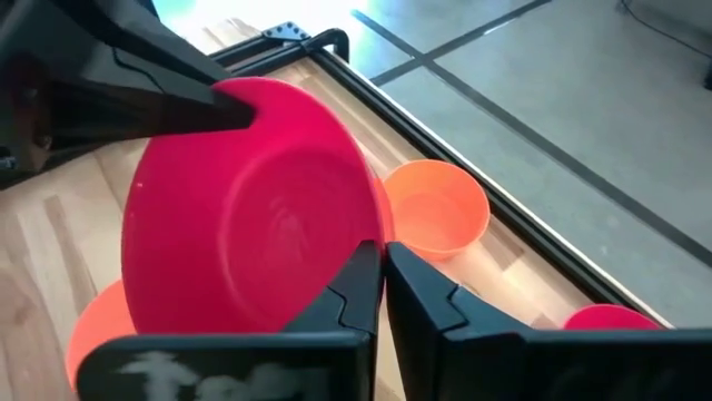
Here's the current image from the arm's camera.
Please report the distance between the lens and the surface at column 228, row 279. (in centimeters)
~16.5 cm
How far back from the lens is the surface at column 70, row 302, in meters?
~0.367 m
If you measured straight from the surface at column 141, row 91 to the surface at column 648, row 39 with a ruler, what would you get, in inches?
~114.7 in
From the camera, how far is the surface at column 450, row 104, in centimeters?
~180.9 cm
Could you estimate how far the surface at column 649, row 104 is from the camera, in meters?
~1.848 m
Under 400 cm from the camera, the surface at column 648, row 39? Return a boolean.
true
